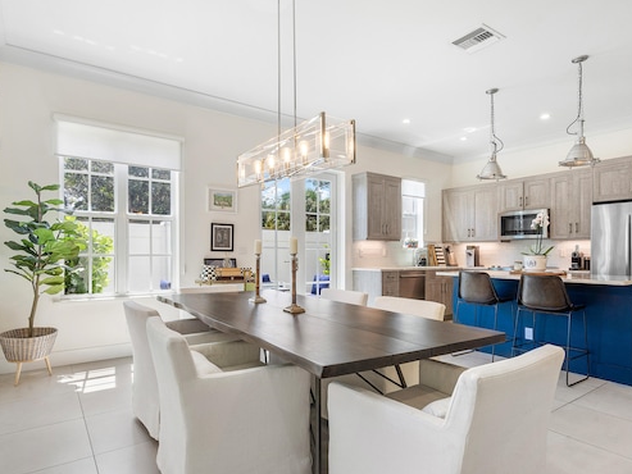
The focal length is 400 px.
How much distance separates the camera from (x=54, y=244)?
3.41 meters

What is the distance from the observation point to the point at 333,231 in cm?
627

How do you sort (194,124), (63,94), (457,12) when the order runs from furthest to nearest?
(194,124)
(63,94)
(457,12)

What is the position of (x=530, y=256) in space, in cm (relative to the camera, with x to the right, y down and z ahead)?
(222, 21, 412)

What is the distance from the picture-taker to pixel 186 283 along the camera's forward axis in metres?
4.63

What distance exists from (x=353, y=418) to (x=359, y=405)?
0.07 meters

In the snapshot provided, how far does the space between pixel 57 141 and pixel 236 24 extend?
2.15 meters

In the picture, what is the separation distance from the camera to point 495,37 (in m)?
3.43

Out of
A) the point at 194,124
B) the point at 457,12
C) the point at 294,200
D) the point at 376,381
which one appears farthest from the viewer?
the point at 294,200

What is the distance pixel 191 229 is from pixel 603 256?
5203 mm

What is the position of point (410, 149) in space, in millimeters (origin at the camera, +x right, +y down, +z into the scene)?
(1634, -1505, 6911)

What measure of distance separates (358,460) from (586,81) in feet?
15.2

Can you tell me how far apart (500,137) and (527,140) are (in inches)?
19.2

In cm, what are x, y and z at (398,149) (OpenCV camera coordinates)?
(138, -147, 676)

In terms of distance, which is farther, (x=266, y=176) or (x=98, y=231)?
(x=98, y=231)

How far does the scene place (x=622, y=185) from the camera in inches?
202

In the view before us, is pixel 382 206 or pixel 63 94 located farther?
pixel 382 206

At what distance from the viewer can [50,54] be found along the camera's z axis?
3799 mm

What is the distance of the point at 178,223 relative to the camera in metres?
4.63

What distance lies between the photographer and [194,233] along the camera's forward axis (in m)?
4.69

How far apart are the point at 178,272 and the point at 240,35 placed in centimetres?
258

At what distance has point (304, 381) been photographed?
1784 millimetres

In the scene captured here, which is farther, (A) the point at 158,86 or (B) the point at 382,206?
(B) the point at 382,206
